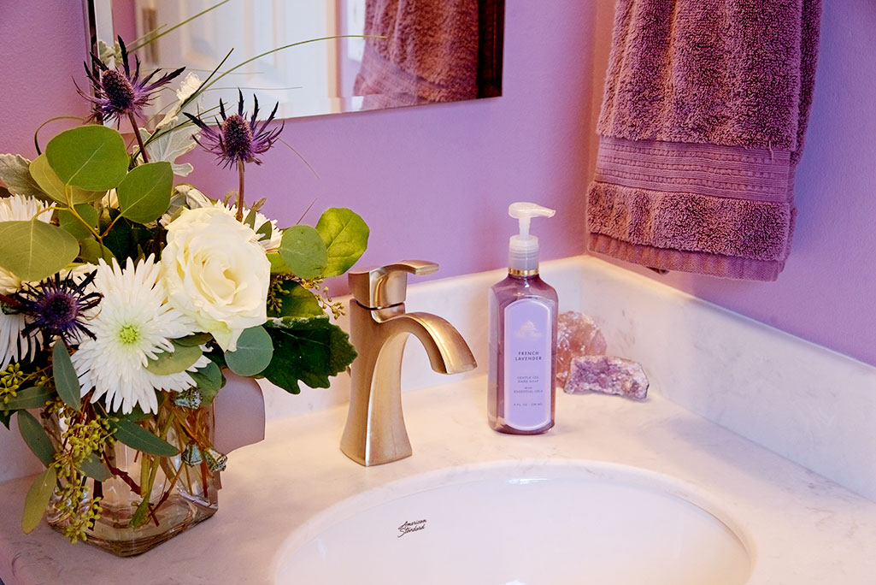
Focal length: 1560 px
Determine whether the chrome faucet located at [385, 358] or the white chrysanthemum located at [131, 339] is closer to the camera. -> white chrysanthemum
distance camera the soap dispenser bottle
(Unit: feet) -> 4.3
distance camera the soap dispenser nozzle
(Unit: feet) -> 4.3
What is the direct line distance between the white chrysanthemum located at [131, 339] and the glass flower vase located at [129, 498] in feet? -> 0.5
